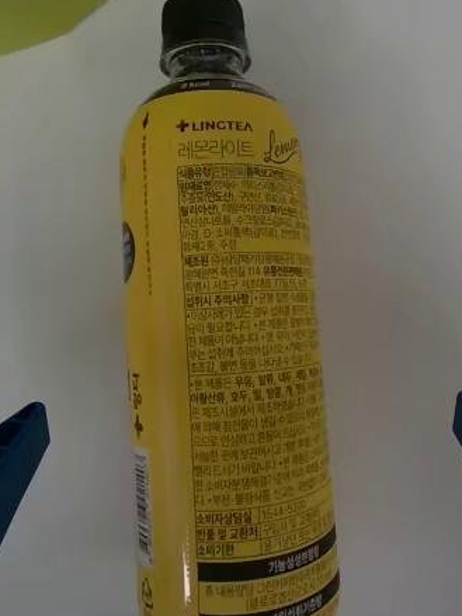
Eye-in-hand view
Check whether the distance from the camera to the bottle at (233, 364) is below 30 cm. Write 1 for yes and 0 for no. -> 1
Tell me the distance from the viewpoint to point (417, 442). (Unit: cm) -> In this image, the depth of point (417, 442) is roughly 21.0 cm.
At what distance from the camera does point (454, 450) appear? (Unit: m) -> In this image, the depth of point (454, 450) is roughly 0.209 m.
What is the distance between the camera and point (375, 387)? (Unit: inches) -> From where the picture was taken, point (375, 387) is about 8.4 in away.
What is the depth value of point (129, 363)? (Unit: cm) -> The z-distance from the camera to point (129, 363) is 17.4 cm.
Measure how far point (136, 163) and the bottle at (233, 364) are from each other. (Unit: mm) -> Between point (136, 163) and the bottle at (233, 364), the distance is 68 mm.
